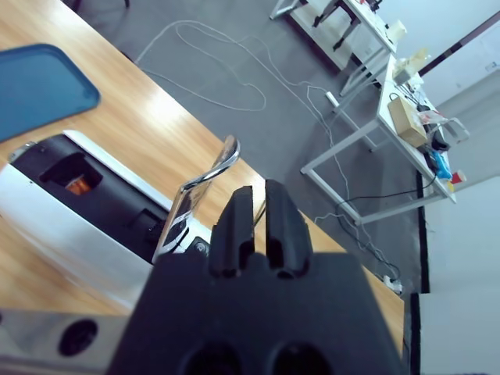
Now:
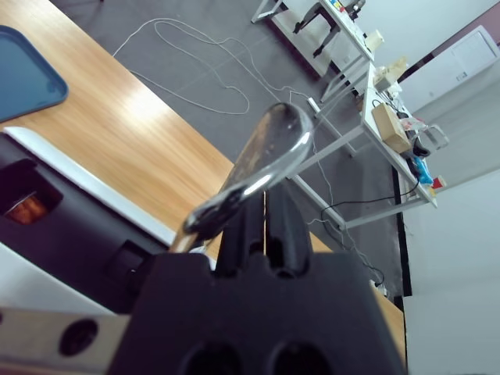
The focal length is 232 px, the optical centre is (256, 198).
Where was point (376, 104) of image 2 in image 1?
[394, 97]
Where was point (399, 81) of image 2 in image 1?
[423, 72]
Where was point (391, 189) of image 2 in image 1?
[413, 183]
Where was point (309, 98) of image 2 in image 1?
[328, 92]
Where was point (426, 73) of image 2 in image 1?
[453, 63]
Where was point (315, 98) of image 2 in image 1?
[334, 91]
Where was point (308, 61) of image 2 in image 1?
[327, 55]
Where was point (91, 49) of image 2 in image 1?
[119, 61]
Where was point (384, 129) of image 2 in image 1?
[400, 123]
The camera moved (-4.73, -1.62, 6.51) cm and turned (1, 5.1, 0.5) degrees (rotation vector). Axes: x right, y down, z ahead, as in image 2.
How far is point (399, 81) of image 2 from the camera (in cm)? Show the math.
Match in image 1: (423, 72)
Lens distortion: small
Without the rotation = (423, 72) rotated by (-1, -5.1, -0.5) degrees = (391, 83)
Shift in x = 391 - 399 = -8 px, too small to triangulate
Depth by eye ~ 356.8 cm
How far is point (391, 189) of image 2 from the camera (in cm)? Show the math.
Match in image 1: (413, 183)
Lens distortion: small
Without the rotation = (413, 183) rotated by (-1, -5.1, -0.5) degrees = (384, 187)
Shift in x = 384 - 391 = -7 px, too small to triangulate
Depth by eye ~ 334.5 cm
